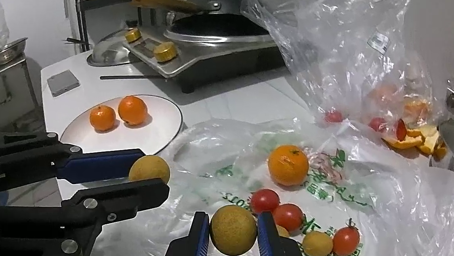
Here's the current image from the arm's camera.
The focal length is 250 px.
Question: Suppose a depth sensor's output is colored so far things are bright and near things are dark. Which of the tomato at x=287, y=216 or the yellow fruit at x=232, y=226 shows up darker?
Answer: the yellow fruit

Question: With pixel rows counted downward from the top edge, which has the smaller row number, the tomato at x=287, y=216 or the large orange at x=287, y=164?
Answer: the large orange

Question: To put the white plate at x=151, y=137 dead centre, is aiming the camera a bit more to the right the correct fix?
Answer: no

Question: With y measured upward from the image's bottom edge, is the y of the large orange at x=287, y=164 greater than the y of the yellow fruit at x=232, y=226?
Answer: yes

